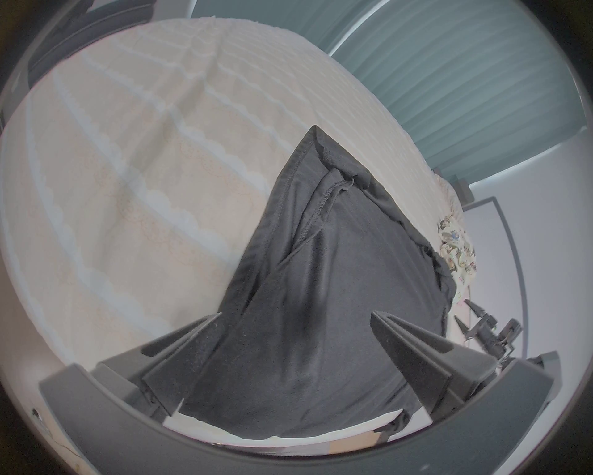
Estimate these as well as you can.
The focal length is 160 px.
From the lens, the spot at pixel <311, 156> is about 20 cm away.
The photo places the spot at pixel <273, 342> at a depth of 11 cm.
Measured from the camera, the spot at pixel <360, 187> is 24 cm away.
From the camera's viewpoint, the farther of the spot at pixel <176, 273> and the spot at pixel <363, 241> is the spot at pixel <363, 241>.
